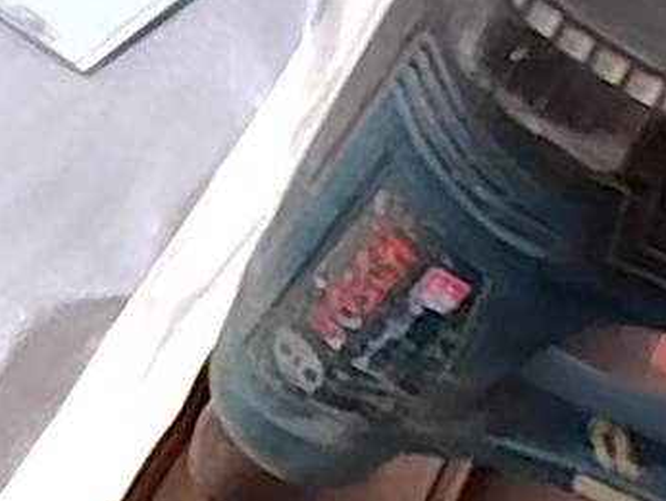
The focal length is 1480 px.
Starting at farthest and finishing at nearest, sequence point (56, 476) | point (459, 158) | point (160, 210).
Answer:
1. point (160, 210)
2. point (56, 476)
3. point (459, 158)

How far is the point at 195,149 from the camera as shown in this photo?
0.579 meters

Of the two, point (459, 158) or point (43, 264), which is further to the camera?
point (43, 264)

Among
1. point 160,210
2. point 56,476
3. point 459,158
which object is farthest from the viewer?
point 160,210

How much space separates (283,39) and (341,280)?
1.042 ft

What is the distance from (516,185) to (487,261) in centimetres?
2.3

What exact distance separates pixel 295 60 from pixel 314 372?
10.70 inches

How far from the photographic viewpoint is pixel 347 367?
34.6 cm

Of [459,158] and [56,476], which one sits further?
[56,476]

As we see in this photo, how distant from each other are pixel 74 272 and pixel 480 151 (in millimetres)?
278

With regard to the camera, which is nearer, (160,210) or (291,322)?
(291,322)

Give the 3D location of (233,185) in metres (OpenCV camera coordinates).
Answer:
(-0.038, -0.025, 0.564)

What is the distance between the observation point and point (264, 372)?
1.206ft

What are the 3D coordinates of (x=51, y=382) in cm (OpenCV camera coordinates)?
(-9.6, 4.5, 50.4)

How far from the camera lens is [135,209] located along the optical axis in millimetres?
554

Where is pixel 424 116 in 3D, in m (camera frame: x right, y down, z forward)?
(0.018, -0.026, 0.289)

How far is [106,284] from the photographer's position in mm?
527

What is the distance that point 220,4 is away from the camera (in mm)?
641

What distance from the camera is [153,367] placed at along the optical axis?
1.681 ft

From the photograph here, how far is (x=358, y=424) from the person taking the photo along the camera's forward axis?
0.362 m

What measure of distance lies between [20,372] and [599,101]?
0.972 ft

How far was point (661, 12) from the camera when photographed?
27.7 centimetres

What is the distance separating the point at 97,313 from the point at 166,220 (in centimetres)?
5.1
